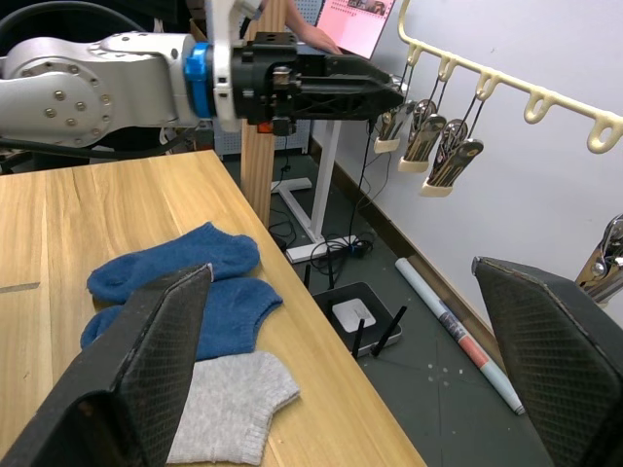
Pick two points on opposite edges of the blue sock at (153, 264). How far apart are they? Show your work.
True span ~ 18.4 cm
Edges: (87, 280), (254, 241)
Span in pixels = sqrt((254 - 87)**2 + (280 - 241)**2) = 171 px
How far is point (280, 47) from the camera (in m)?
0.254
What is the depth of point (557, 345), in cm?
7.1
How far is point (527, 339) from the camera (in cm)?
8.0
